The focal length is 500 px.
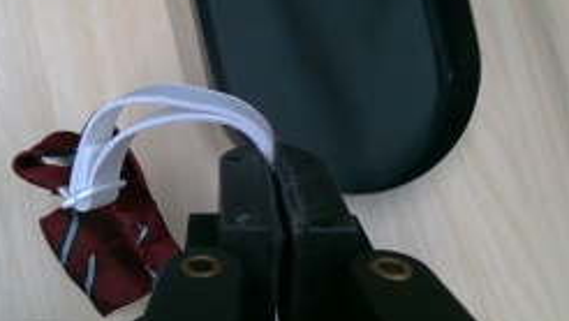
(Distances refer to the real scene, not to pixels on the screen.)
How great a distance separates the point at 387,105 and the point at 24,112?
21.2 centimetres

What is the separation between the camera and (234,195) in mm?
87

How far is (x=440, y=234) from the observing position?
31.9 centimetres

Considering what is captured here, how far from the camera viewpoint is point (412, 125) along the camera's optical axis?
0.317m

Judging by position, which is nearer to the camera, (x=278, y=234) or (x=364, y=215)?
(x=278, y=234)

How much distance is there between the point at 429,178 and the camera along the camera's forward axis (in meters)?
0.321

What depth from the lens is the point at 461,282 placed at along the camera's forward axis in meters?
0.320

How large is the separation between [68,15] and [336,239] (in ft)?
0.836

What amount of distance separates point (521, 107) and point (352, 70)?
0.115 metres

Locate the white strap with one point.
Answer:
(174, 114)

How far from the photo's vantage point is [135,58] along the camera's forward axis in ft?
0.922

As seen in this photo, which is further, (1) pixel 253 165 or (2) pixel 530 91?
(2) pixel 530 91

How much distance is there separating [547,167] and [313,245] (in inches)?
12.18

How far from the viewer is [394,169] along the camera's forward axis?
311 mm

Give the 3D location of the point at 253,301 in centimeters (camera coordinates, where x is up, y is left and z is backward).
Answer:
(-2.2, 0.5, -7.9)

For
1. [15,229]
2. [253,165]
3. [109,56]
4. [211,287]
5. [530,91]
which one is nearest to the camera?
[211,287]

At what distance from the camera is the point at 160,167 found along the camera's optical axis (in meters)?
0.279

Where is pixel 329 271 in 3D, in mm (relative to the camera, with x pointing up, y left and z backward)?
(-17, -7, -78)
